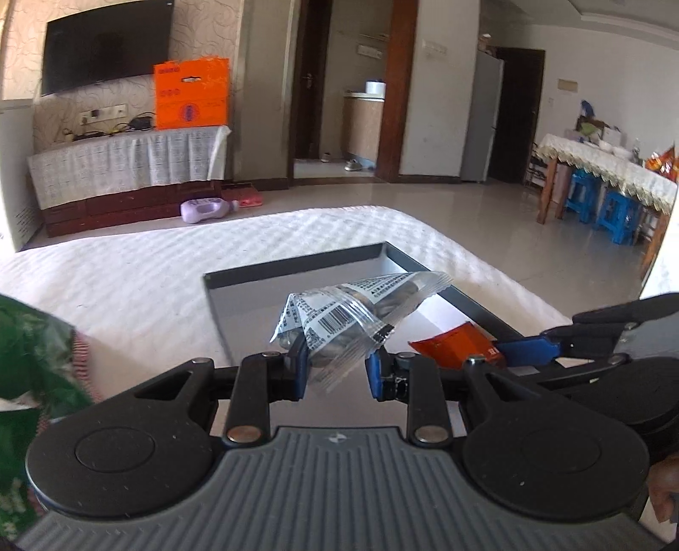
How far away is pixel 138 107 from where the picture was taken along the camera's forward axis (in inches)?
63.32

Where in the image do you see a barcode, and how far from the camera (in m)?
(332, 321), 0.138 m

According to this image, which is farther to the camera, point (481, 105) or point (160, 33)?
point (481, 105)

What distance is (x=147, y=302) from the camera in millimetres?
259

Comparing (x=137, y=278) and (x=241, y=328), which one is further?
(x=137, y=278)

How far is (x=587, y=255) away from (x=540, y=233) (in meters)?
0.441

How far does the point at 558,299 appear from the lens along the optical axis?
132.6cm

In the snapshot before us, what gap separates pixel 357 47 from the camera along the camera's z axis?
3.145 meters

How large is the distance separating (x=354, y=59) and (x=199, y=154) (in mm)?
2656

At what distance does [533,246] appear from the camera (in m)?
1.894

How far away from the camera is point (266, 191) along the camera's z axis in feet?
7.441

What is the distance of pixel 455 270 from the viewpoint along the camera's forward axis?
1.183 feet

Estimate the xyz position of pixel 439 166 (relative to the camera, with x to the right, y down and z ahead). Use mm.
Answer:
(995, -987, 2945)

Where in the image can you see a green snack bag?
[29, 352]

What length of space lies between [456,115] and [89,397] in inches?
129.56

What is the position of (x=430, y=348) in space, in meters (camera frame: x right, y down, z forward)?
(0.058, 0.053, 0.192)

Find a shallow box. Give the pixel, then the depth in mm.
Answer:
(296, 267), 271 mm

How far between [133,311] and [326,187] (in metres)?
2.386

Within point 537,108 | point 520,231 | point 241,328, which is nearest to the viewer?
point 241,328

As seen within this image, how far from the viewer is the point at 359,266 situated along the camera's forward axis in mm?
303
